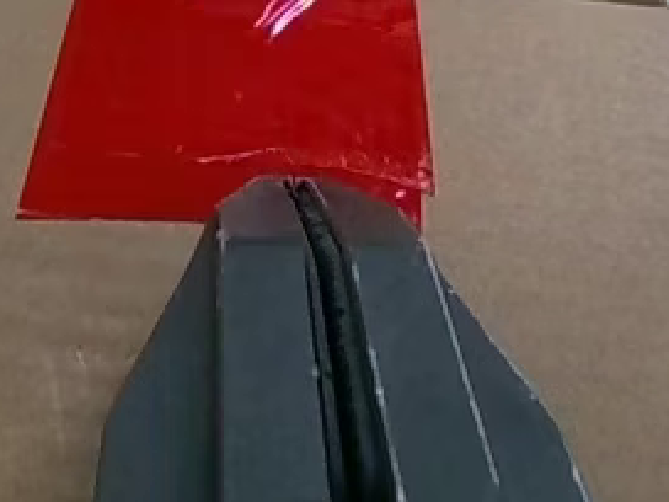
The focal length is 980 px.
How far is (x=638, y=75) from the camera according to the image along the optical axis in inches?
5.20

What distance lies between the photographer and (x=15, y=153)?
0.354ft

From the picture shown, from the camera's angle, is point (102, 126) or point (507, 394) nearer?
point (507, 394)

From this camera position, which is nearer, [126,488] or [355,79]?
[126,488]

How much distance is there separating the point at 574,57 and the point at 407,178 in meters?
0.033

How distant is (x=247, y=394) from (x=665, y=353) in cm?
6.1

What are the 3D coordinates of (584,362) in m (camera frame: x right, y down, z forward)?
(0.025, 0.011, 0.105)

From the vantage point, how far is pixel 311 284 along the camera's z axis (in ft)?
0.234

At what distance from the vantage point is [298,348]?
0.213ft

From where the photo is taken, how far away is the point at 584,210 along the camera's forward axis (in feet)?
0.384

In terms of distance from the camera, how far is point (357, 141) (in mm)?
118

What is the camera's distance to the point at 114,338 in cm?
9.7

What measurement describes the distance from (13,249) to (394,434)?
5.5 cm

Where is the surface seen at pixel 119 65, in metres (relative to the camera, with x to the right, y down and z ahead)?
(-0.027, -0.023, 0.119)

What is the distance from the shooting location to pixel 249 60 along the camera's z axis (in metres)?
0.123

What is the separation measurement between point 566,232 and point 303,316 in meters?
0.056

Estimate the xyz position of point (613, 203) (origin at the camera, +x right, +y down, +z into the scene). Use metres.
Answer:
(0.033, -0.006, 0.119)

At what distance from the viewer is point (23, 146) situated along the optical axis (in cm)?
10.9

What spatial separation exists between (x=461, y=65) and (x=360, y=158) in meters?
0.022
